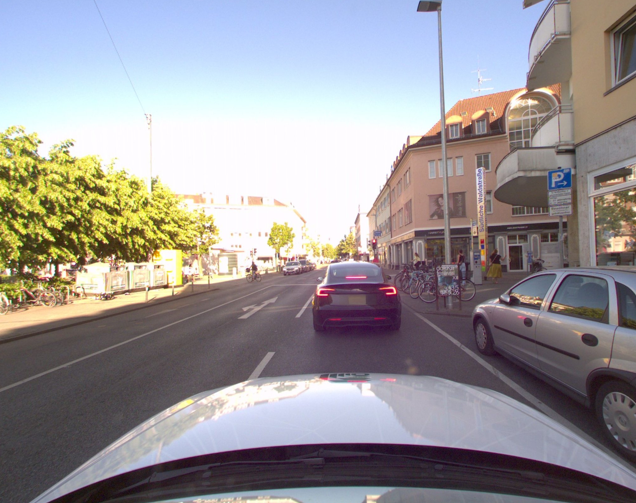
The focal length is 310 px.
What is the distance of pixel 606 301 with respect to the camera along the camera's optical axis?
2408 mm

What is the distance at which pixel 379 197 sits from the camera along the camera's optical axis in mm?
47048

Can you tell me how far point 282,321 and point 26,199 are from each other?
11508 millimetres

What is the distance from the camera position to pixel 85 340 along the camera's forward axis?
6930 millimetres

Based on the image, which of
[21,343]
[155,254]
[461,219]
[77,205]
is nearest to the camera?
[21,343]

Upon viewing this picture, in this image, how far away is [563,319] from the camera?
279cm

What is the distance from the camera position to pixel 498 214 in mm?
23928

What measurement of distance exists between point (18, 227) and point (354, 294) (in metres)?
13.2

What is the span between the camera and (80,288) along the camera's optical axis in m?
15.0

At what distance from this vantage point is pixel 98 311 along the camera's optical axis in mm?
11404

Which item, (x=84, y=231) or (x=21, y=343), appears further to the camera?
(x=84, y=231)

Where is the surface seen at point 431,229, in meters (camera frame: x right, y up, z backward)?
(9.97, 1.92, -26.09)

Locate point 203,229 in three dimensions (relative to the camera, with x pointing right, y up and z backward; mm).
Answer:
(-12730, 2454, -35765)

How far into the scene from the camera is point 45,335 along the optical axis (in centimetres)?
804

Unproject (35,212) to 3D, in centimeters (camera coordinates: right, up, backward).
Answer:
(-1085, 148, -1274)

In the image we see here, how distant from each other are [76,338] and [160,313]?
3.31m

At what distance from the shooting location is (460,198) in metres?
25.2

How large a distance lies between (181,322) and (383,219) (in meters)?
40.7

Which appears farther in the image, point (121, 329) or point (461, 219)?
point (461, 219)

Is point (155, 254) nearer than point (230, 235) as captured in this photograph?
Yes

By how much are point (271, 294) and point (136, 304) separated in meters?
5.38

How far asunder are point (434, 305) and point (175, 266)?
55.9 ft

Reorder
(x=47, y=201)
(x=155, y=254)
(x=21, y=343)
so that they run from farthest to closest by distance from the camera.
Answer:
(x=155, y=254) → (x=47, y=201) → (x=21, y=343)
